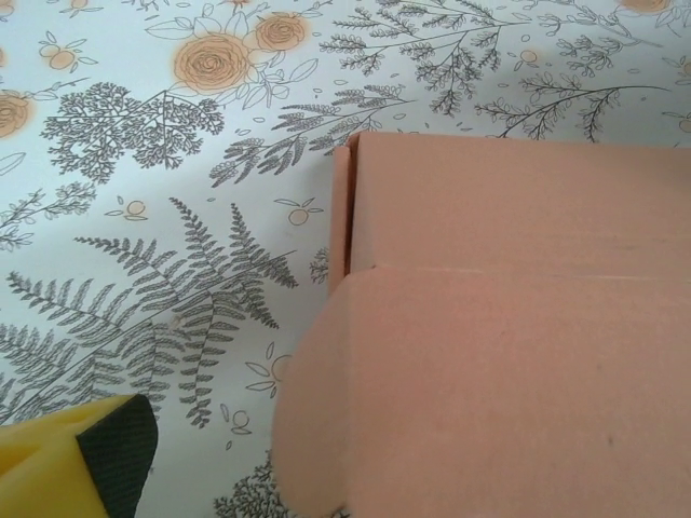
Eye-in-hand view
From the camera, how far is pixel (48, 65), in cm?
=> about 21.7 cm
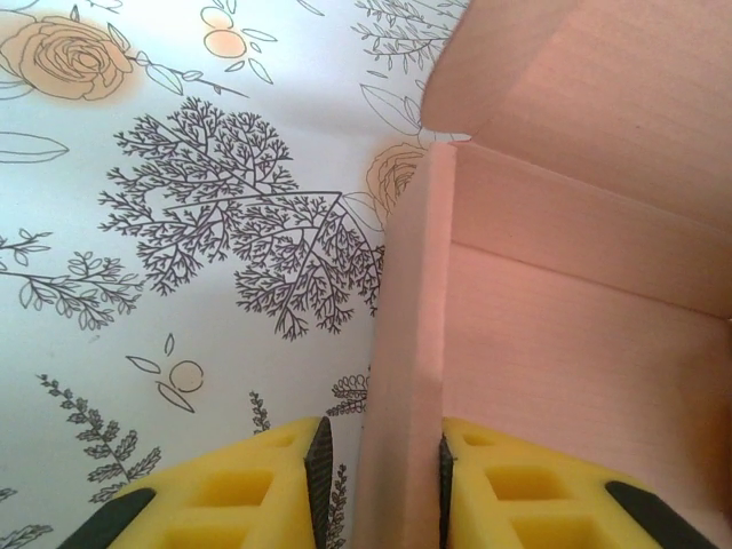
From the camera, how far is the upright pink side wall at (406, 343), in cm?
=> about 9.1 cm
